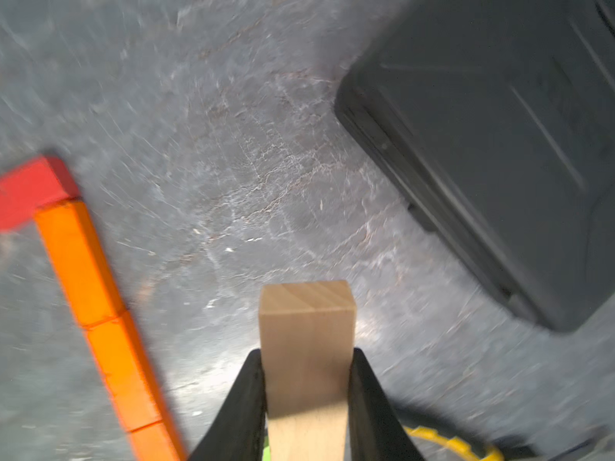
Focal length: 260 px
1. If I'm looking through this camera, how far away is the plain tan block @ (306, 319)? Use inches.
From the lens, the plain tan block @ (306, 319) is about 3.0 inches away.
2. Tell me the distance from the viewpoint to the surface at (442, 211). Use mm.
The depth of the surface at (442, 211) is 177 millimeters.
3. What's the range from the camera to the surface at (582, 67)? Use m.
In this image, the depth of the surface at (582, 67) is roughly 0.163 meters.
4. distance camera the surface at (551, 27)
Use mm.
The range from the camera to the surface at (551, 27) is 160 millimeters.
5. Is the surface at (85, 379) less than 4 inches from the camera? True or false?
false
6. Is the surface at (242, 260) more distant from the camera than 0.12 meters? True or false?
true
